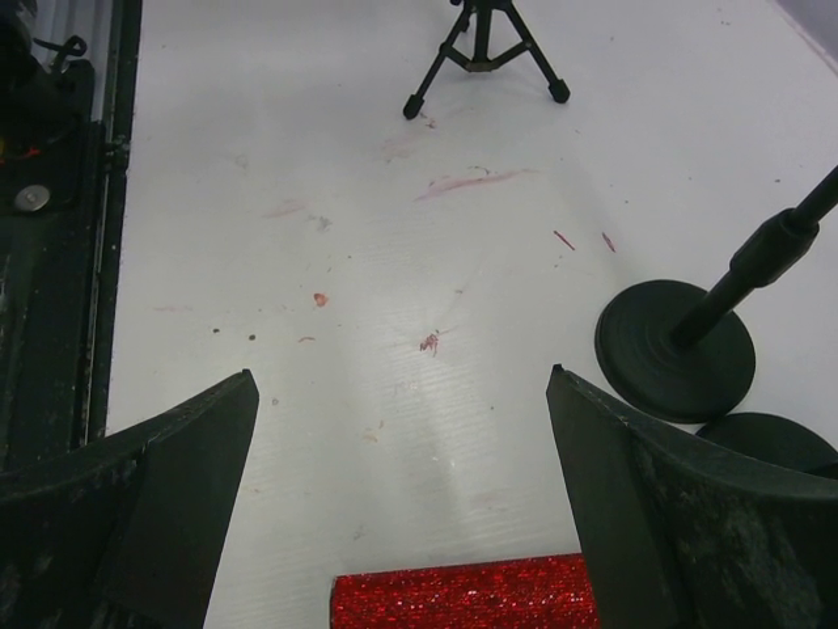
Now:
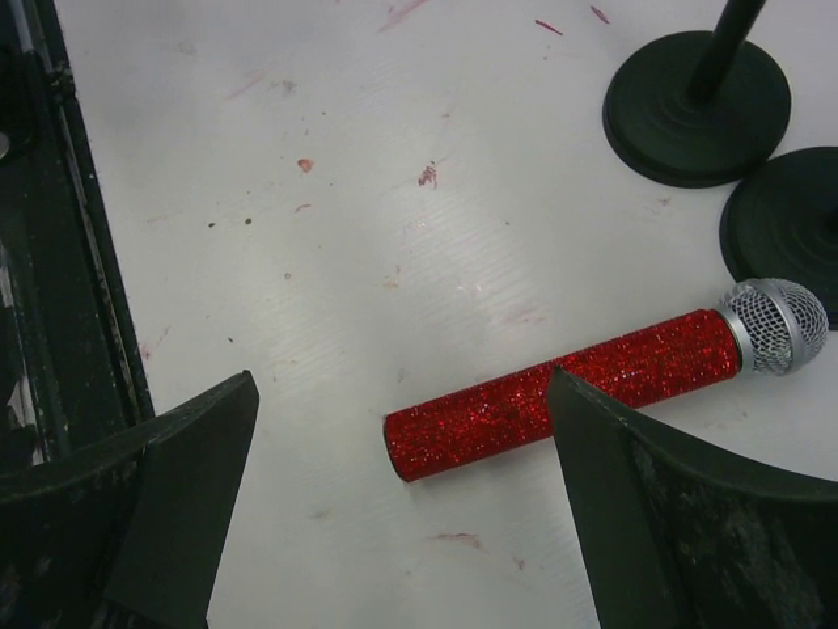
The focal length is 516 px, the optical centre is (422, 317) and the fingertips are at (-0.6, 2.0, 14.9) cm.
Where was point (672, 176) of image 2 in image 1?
[646, 405]
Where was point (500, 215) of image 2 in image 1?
[487, 398]
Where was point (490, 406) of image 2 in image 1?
[440, 597]
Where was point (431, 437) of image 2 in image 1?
[376, 616]
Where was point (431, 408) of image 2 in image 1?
[382, 581]
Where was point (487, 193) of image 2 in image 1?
[480, 374]
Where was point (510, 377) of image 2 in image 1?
[463, 568]
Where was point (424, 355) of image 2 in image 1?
[386, 519]
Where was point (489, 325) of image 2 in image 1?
[454, 504]
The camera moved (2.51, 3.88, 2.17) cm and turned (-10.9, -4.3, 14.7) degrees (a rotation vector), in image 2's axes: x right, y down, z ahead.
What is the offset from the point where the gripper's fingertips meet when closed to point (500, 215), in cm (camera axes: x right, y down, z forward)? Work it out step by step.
Same point in image 1: (487, 398)
Lens distortion: small
Without the rotation = (487, 398) rotated by (10.9, 4.3, -14.7) degrees = (532, 276)
Disparity in y = 276 - 215 = 61 px
Pixels from centre = 276 - 317 = -41 px
Depth = (focal length * move down - pixels from centre * move ahead) / disparity = (516 * 3.88 - (-41) * 2.17) / 61 = (2002.08 - (-88.97)) / 61 = 2091.05 / 61 = 34.3 cm
Right of the camera = (x - centre x) * depth / focal length = (500 - 422) * 34.3 / 516 = 5.2 cm
Down from the camera = (y - centre y) * depth / focal length = (215 - 317) * 34.3 / 516 = -6.8 cm
Offset = (right, down, depth) - fingertips = (5.2, -6.8, 34.3) - (-0.6, 2.0, 14.9) = (5.8, -8.8, 19.4) cm
Between the fingers? no
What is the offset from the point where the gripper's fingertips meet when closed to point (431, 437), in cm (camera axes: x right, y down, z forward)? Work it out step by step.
Same point in image 1: (376, 616)
Lens distortion: small
Without the rotation = (376, 616) rotated by (10.9, 4.3, -14.7) degrees = (476, 495)
Disparity in y = 495 - 437 = 58 px
Pixels from centre = 495 - 317 = 178 px
Depth = (focal length * move down - pixels from centre * move ahead) / disparity = (516 * 3.88 - 178 * 2.17) / 58 = (2002.08 - 386.26) / 58 = 1615.82 / 58 = 27.9 cm
Right of the camera = (x - centre x) * depth / focal length = (431 - 422) * 27.9 / 516 = 0.5 cm
Down from the camera = (y - centre y) * depth / focal length = (437 - 317) * 27.9 / 516 = 6.5 cm
Offset = (right, down, depth) - fingertips = (0.5, 6.5, 27.9) - (-0.6, 2.0, 14.9) = (1.1, 4.5, 13.0) cm
Between the fingers? no
